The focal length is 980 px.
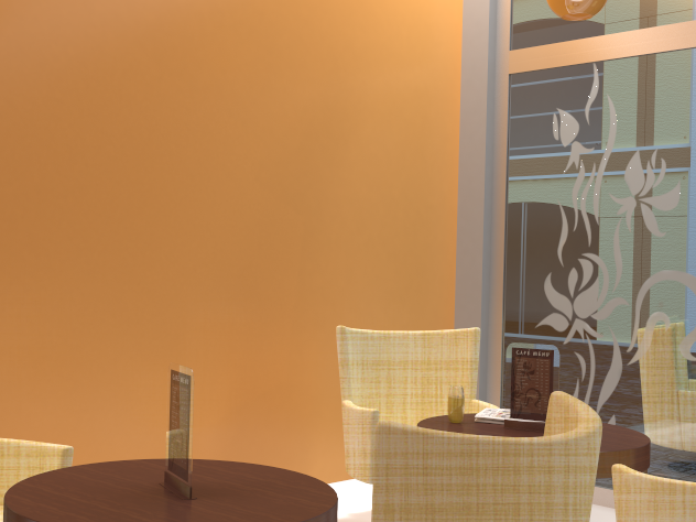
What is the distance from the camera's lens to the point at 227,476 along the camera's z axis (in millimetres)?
2794

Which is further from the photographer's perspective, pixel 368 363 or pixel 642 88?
pixel 642 88

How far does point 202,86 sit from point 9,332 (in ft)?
4.97

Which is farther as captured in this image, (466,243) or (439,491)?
(466,243)

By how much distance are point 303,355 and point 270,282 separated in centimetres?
46

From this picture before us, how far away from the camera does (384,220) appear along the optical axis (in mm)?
5679

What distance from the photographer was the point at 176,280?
4588mm

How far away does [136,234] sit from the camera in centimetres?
442

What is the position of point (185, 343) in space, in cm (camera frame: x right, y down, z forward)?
(-78, 39, 463)

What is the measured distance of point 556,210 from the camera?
19.0 ft

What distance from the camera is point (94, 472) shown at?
9.07 feet

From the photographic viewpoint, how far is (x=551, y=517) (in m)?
1.84

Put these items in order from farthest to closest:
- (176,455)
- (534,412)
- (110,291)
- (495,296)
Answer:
(495,296)
(110,291)
(534,412)
(176,455)

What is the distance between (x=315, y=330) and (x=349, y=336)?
683 mm

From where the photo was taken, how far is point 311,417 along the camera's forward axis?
5261mm

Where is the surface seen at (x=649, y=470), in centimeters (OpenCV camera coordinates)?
(162, 113, 538)

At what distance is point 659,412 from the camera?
5.35 metres

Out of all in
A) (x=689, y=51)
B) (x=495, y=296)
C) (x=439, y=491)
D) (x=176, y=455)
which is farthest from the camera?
(x=495, y=296)

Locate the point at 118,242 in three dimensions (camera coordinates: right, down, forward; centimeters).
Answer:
(-103, -8, 435)

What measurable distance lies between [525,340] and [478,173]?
1061 millimetres

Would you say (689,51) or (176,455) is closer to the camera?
(176,455)

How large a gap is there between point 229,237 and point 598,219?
2.16 meters

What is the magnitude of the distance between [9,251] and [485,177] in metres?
3.09
